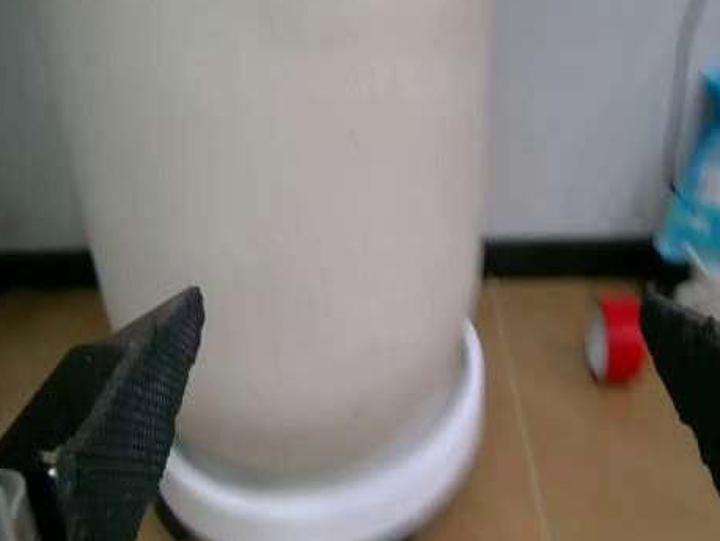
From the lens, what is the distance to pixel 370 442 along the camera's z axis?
45.7 cm

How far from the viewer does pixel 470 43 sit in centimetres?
38.8

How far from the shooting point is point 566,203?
0.89 metres

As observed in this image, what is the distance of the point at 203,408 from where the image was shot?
1.426ft

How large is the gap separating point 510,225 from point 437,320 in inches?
20.39

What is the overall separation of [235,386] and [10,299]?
0.83 meters

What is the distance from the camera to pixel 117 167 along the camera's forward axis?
378 mm

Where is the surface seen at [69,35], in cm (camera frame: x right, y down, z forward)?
(-20.3, -12.3, 36.1)

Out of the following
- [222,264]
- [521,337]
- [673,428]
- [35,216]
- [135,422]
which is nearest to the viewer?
[135,422]

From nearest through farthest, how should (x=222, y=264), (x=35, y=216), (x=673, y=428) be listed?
(x=222, y=264) → (x=673, y=428) → (x=35, y=216)

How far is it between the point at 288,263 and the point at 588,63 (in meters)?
0.65

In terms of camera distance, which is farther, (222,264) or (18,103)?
(18,103)

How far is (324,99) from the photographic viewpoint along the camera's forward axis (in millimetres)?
338

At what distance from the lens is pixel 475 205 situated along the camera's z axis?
1.487 ft

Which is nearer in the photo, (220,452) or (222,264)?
(222,264)

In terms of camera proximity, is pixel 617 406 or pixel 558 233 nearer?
pixel 617 406

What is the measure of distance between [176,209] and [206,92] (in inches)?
2.78

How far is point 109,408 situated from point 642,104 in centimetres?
92.4

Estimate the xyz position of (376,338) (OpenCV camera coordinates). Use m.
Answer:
(0.014, 0.041, 0.409)

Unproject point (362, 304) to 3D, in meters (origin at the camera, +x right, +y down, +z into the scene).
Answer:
(0.002, 0.020, 0.394)

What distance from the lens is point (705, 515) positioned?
53.6cm

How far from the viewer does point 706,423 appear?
10.2 centimetres

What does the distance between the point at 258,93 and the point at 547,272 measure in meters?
0.72
